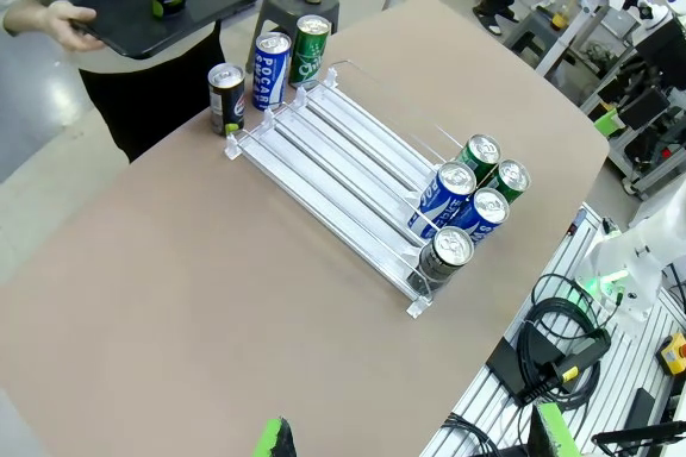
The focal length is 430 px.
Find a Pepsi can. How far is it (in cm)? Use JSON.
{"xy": [454, 183], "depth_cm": 52.7}
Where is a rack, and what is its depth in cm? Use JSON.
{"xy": [361, 177], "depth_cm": 65.3}
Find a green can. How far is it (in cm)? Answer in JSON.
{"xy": [512, 179], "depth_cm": 55.7}
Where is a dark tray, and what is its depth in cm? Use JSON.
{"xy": [125, 24], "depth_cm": 45.8}
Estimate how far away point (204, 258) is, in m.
0.551
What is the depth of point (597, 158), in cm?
85.9
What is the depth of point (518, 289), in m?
0.677
